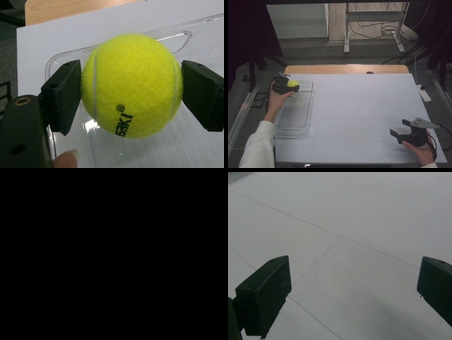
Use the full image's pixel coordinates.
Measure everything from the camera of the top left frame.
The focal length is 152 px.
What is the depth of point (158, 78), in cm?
8.5
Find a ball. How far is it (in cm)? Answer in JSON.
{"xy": [131, 85], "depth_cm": 8.3}
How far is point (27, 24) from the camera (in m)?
0.254
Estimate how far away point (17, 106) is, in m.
0.069
